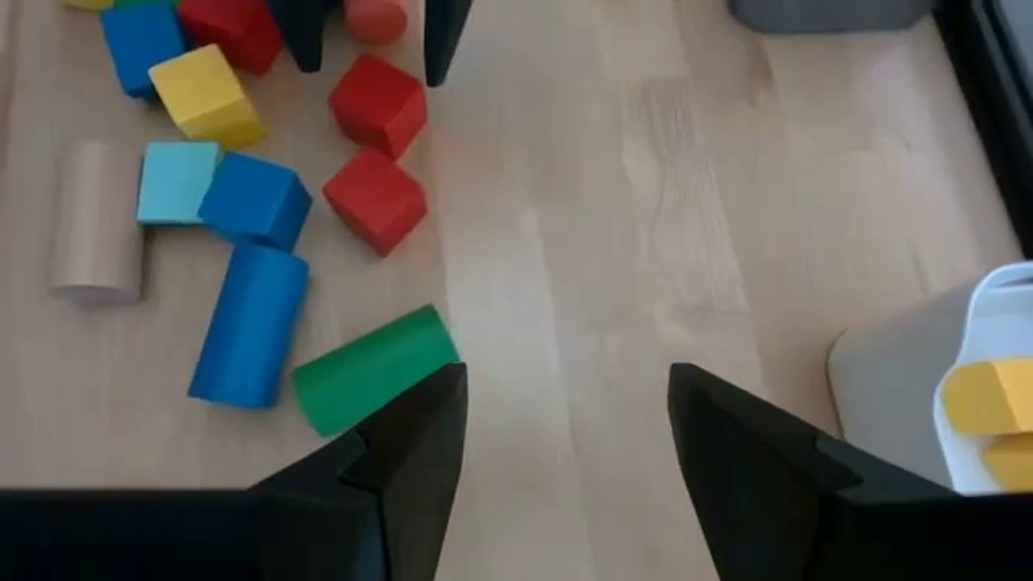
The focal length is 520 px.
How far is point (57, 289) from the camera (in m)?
0.196
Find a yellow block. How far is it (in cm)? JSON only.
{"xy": [988, 388], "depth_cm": 21.9}
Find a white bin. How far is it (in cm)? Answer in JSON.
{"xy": [894, 360], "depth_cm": 20.0}
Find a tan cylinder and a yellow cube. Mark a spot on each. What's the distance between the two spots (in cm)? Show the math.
Tan cylinder: at (99, 233), depth ≈ 20.2 cm
Yellow cube: at (199, 87), depth ≈ 21.6 cm
Gap across the image ≈ 6.9 cm
Depth gap = 21.6 - 20.2 = 1.4 cm
Total distance = √(gap across the image² + depth gap²) = √(6.9² + 1.4²) = 7.0 cm
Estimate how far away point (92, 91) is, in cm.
24.2
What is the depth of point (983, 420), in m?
0.223
